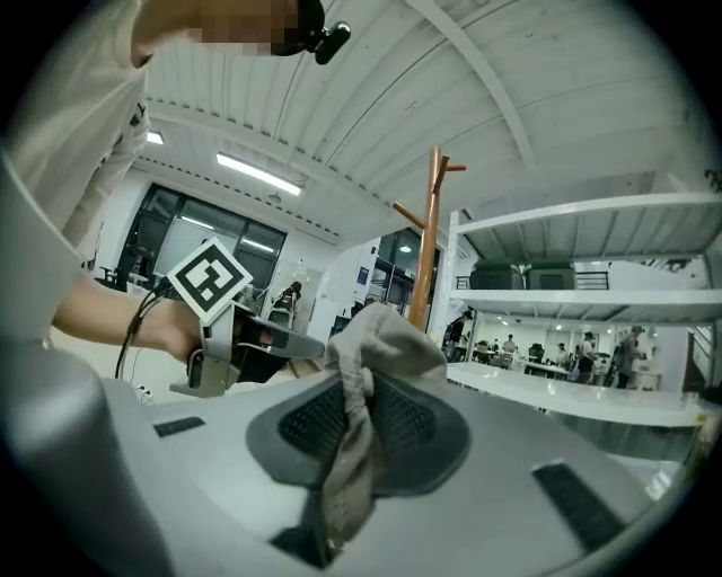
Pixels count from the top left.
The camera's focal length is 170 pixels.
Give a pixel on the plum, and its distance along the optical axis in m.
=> no plum visible
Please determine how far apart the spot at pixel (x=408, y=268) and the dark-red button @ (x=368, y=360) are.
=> not visible
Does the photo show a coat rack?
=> yes
